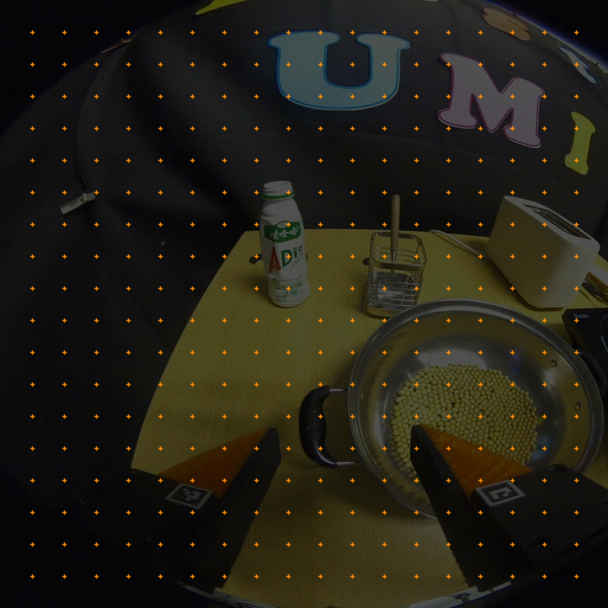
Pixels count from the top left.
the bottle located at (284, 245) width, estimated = 5.8 centimeters
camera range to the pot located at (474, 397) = 26.8 centimeters
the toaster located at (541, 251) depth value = 35.5 centimeters
